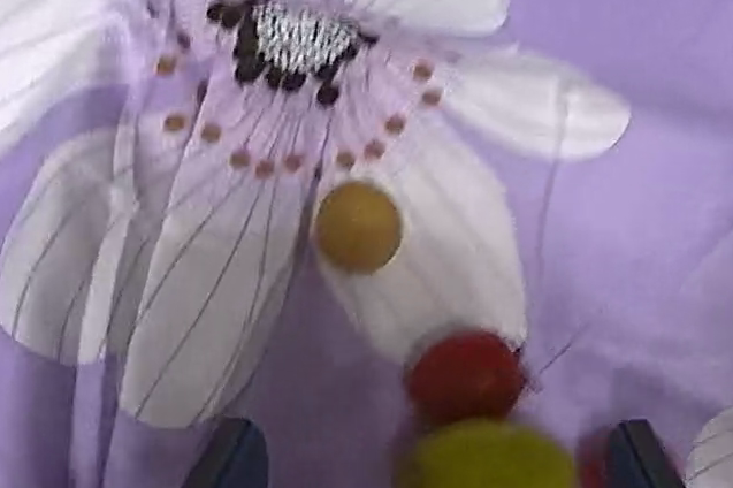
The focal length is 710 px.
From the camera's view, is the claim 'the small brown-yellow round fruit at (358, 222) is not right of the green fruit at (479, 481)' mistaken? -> no
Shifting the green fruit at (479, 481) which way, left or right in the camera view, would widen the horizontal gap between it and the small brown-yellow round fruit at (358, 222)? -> right
